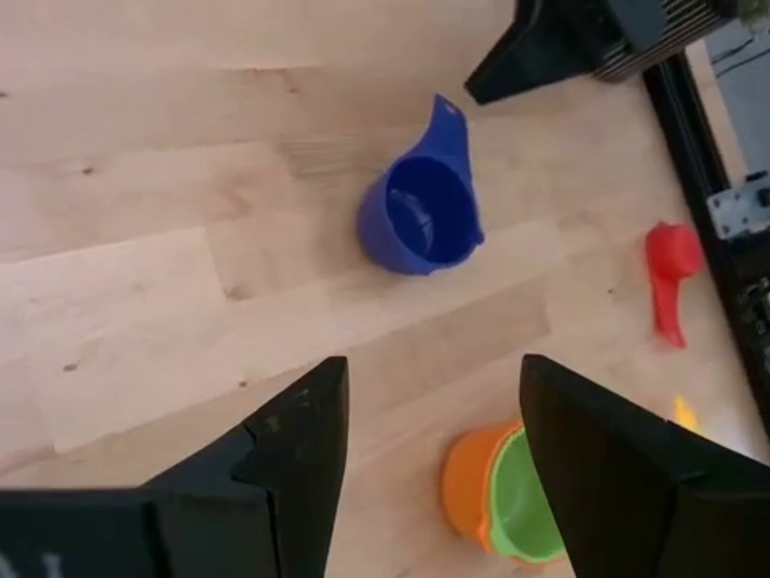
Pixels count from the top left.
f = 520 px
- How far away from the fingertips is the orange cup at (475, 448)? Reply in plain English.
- Roughly 24.0 cm.
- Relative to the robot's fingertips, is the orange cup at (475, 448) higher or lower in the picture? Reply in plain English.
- In the picture, the orange cup at (475, 448) appears lower than the robot's fingertips.
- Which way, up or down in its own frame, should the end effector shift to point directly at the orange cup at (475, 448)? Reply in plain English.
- You'd move down.
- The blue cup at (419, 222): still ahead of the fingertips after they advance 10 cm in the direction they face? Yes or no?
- Yes.
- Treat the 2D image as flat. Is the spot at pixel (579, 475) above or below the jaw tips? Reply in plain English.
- In the 2D image, the spot at pixel (579, 475) is below the jaw tips.
